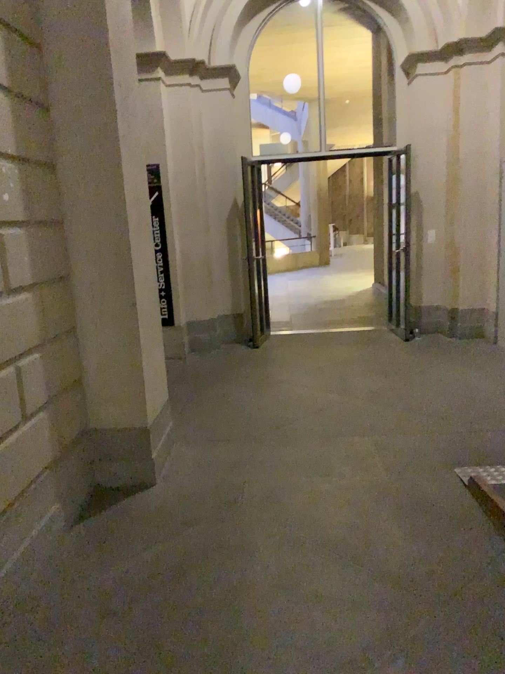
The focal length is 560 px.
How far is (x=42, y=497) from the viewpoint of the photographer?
254 centimetres

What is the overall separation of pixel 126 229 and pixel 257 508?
64.3 inches

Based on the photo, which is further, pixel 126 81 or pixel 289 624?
pixel 126 81

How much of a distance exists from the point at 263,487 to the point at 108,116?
2.13 m

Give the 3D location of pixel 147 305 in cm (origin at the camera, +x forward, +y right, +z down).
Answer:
(323, -60, -14)

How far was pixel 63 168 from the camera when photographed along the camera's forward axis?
9.53ft

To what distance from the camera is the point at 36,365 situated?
99.3 inches

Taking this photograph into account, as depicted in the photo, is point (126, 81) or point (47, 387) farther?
point (126, 81)

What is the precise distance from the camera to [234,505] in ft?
9.49

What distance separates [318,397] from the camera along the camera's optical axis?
455 centimetres

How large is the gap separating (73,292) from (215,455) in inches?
53.7

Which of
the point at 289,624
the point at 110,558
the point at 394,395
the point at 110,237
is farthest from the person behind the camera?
the point at 394,395

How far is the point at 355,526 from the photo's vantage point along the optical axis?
2.62 m

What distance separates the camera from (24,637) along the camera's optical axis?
203 cm

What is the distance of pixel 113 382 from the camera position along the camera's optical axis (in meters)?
3.14

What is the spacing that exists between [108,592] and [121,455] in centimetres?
102

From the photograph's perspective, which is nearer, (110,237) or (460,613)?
(460,613)

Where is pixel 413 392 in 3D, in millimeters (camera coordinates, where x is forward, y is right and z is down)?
(4480, 1297, 503)

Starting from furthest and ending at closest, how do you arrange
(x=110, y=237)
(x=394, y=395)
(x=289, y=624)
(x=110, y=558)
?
(x=394, y=395) → (x=110, y=237) → (x=110, y=558) → (x=289, y=624)

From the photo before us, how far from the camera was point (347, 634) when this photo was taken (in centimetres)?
195

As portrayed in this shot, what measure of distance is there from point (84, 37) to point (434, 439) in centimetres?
303

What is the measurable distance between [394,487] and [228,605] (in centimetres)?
121

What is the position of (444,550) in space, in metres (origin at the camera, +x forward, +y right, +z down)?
(2.39, 0.83, 0.94)
